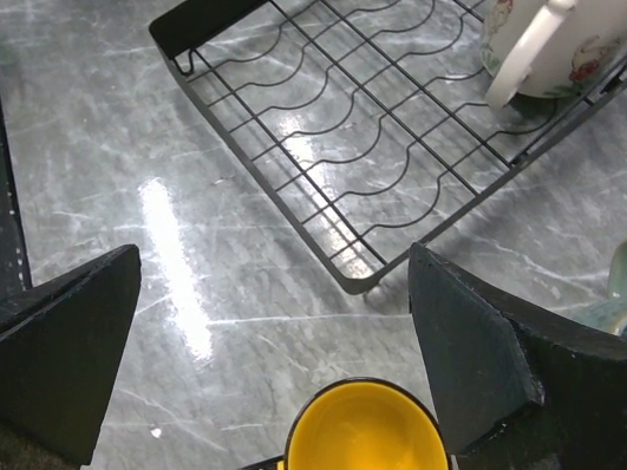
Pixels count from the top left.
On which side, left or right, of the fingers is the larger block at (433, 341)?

no larger block in this image

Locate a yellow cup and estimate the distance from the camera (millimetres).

(367, 438), 315 mm

